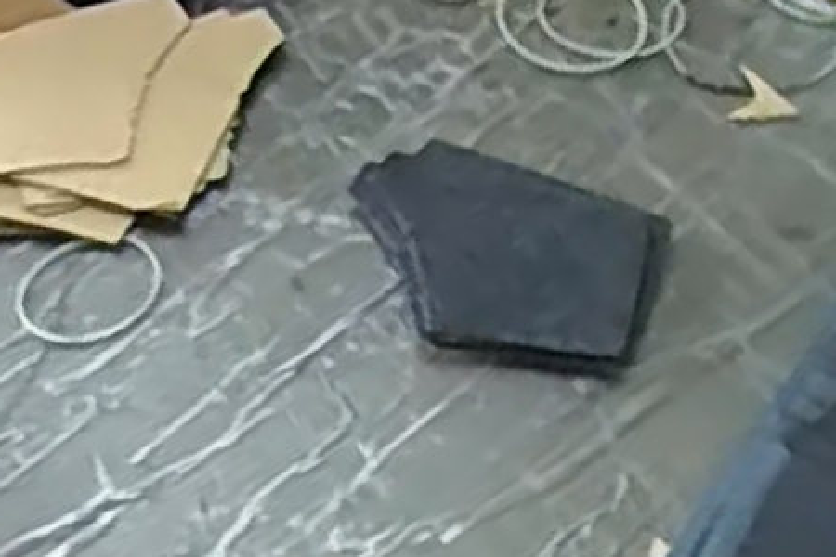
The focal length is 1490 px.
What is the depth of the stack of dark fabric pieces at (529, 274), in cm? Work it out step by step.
Opposite edges: (352, 195), (654, 296)
Physical size: about 10.5 cm
Apparent size = sqrt((654 - 352)^2 + (296 - 195)^2) = 318 px
Distance from the camera = focal length * physical size / apparent size = 1490 * 10.5 / 318 = 49.2 cm
